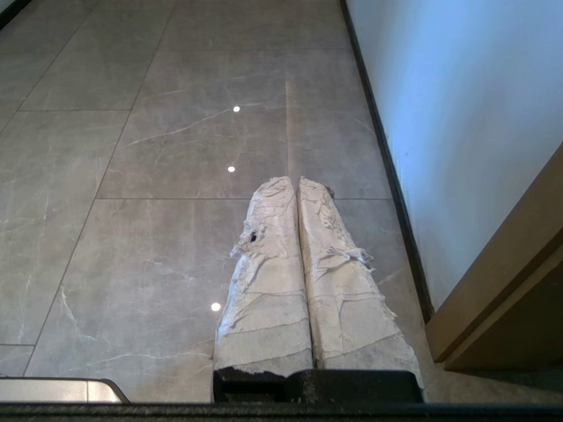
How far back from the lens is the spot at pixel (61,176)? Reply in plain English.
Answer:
Maybe 1050 millimetres.
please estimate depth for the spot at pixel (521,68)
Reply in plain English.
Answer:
530 millimetres.
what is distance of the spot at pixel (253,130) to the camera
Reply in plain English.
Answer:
That's 1199 millimetres.
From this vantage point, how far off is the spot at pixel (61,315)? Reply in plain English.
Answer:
Roughly 783 millimetres.
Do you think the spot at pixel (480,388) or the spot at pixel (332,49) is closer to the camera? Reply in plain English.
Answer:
The spot at pixel (480,388) is the nearer one.
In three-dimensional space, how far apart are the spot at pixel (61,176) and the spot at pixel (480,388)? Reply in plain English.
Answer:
That's roughly 1151 millimetres.
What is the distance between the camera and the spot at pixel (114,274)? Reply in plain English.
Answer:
The camera is 853 millimetres from the spot at pixel (114,274).
